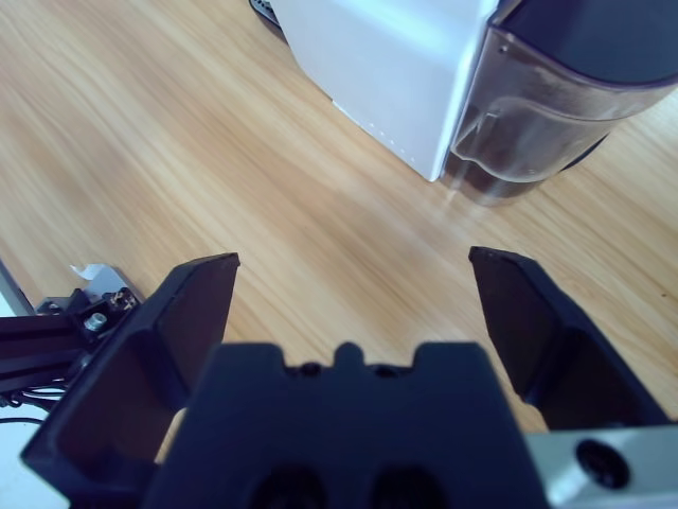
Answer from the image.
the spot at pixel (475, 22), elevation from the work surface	16.6 centimetres
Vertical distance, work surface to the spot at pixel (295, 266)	0.0 centimetres
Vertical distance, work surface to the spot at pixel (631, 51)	16.9 centimetres
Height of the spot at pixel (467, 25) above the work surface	16.3 centimetres
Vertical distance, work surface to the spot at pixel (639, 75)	16.9 centimetres
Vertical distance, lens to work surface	28.4 centimetres
